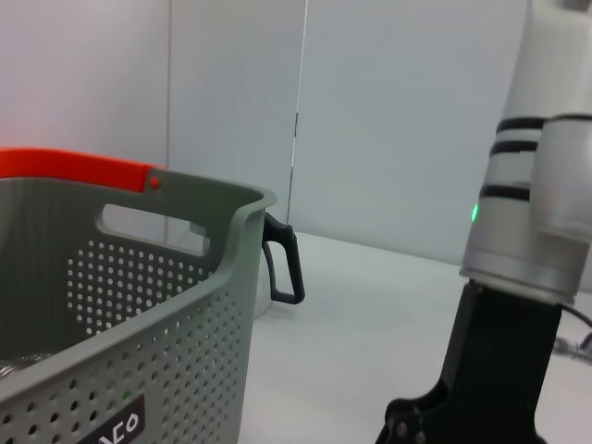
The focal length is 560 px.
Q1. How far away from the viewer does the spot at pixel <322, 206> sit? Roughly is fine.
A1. 39 in

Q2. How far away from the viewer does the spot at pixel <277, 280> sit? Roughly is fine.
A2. 30 in

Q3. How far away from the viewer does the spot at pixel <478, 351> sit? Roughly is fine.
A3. 12 in

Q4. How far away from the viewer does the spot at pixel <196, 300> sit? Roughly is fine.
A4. 12 in

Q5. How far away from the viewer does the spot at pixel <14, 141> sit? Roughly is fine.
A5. 19 in

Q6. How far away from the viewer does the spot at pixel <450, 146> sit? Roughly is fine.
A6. 35 in

